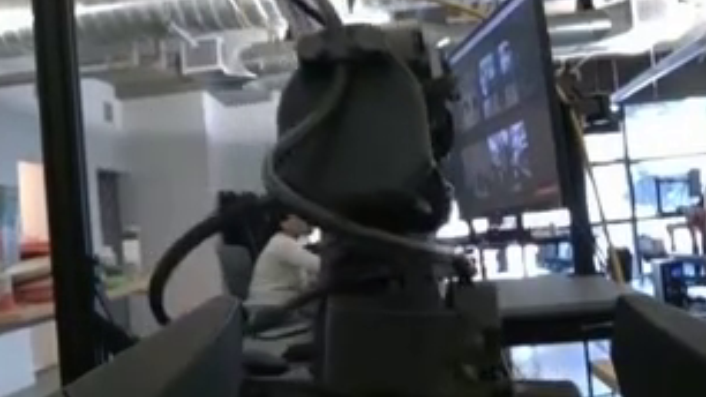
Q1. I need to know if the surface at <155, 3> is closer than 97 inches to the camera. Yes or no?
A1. no

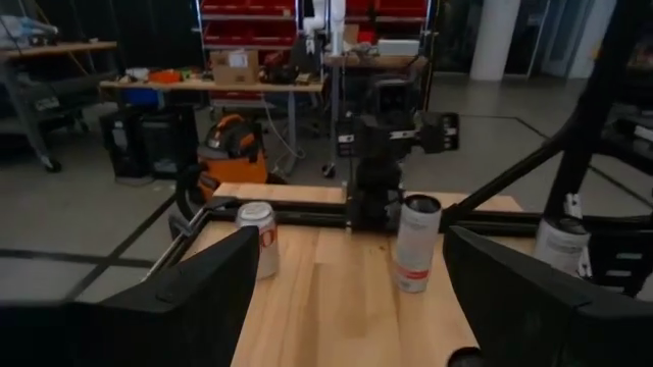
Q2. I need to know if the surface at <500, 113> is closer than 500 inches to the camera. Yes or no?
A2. yes

